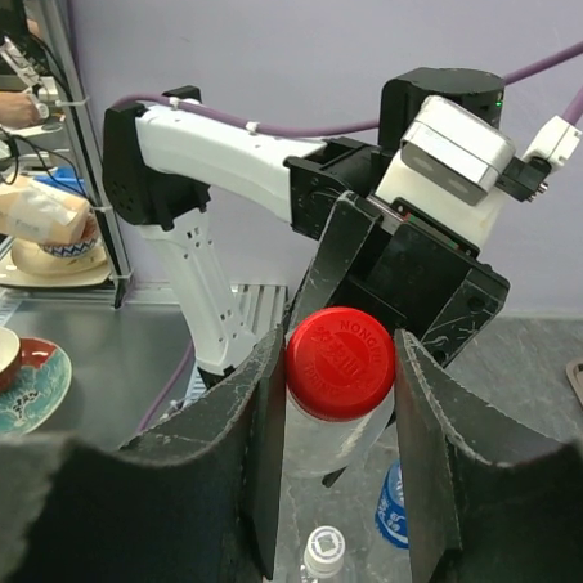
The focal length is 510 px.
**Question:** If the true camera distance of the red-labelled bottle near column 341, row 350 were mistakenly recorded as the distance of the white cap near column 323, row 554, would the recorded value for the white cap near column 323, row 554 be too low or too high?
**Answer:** Too low.

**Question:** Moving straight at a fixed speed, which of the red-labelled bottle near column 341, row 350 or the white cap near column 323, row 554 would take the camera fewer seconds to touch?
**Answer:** The red-labelled bottle.

